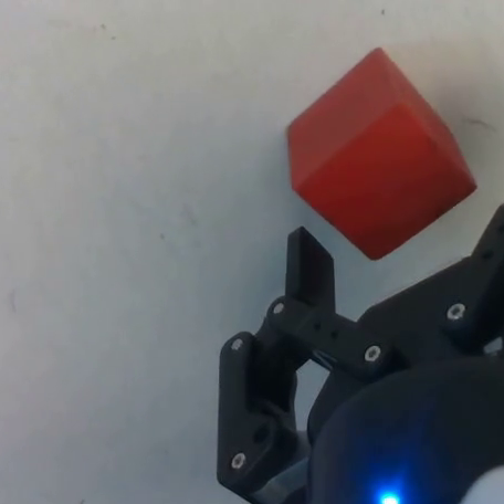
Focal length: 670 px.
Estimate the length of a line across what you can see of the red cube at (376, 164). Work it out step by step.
Physical size ≈ 6.6 cm
Edge pixels: (320, 97), (427, 225)
Size in pixels = √((427 - 320)² + (225 - 97)²) = 167 px
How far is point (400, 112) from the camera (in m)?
0.223
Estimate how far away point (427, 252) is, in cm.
32.5
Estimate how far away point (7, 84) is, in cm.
25.7
